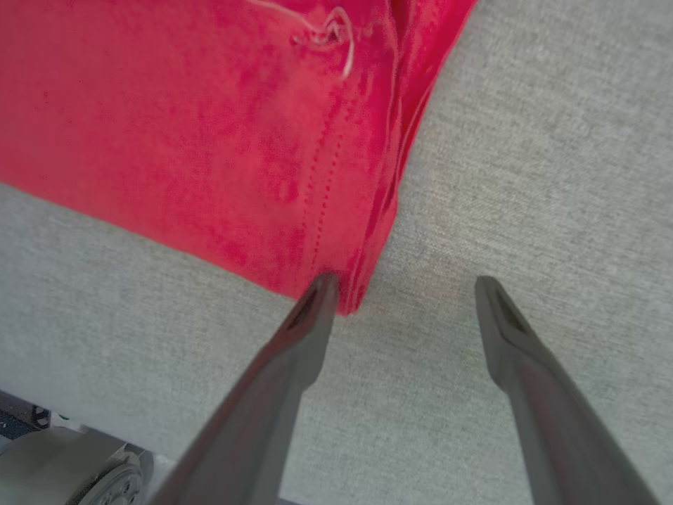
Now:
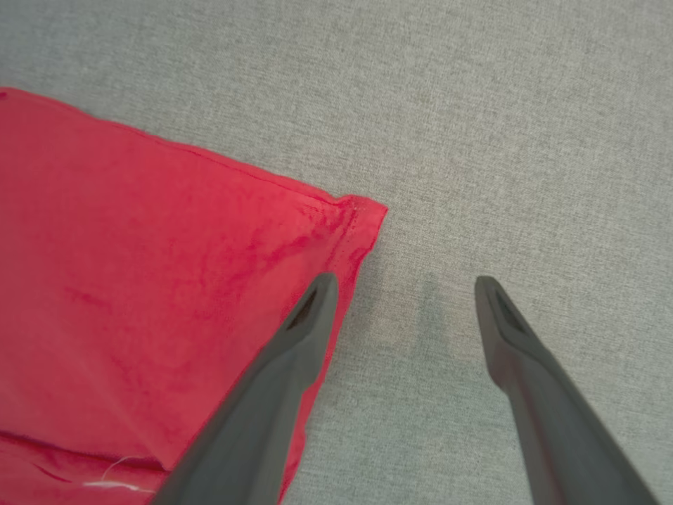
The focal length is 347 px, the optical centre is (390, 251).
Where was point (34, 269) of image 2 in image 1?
out of view
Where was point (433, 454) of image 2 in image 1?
out of view
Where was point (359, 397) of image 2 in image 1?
[594, 123]
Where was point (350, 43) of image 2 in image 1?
out of view
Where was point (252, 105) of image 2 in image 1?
out of view
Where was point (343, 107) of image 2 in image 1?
out of view
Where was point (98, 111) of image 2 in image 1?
out of view
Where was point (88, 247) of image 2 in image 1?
out of view
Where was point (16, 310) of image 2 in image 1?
out of view
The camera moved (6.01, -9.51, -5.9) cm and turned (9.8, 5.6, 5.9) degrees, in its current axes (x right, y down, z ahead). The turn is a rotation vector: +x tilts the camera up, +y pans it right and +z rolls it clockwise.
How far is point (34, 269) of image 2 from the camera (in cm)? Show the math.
Same point in image 1: out of view, so can't triangulate
Depth by eye ≈ 14.6 cm
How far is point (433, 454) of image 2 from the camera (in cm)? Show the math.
Same point in image 1: out of view, so can't triangulate
Depth by eye ≈ 17.2 cm
